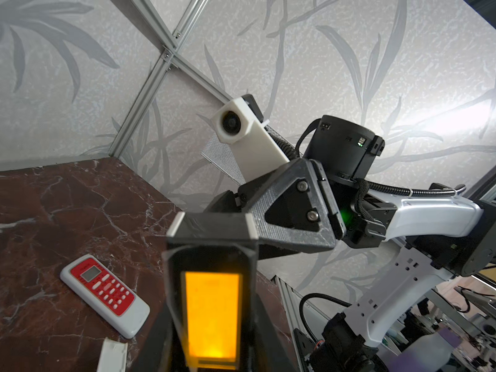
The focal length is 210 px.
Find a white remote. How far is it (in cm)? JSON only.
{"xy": [88, 278], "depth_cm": 30.5}
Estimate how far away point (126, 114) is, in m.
0.70
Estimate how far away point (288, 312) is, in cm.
63.2
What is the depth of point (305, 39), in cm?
63.7
